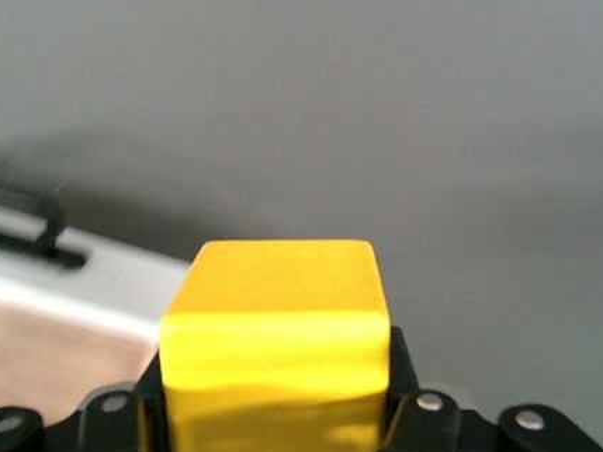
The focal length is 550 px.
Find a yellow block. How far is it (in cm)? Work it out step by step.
Position in the image: (276, 326)
Edges: (163, 373), (387, 371)
Span in pixels = √((387 − 163)² + (373 − 371)²) = 224 px
Real span ≈ 4.9 cm
Distance from the camera = focal length × real span ÷ span in pixels = 550 × 4.9 ÷ 224 = 12.0 cm
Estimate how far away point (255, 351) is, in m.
0.118
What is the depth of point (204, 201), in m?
0.472
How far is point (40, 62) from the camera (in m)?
0.438
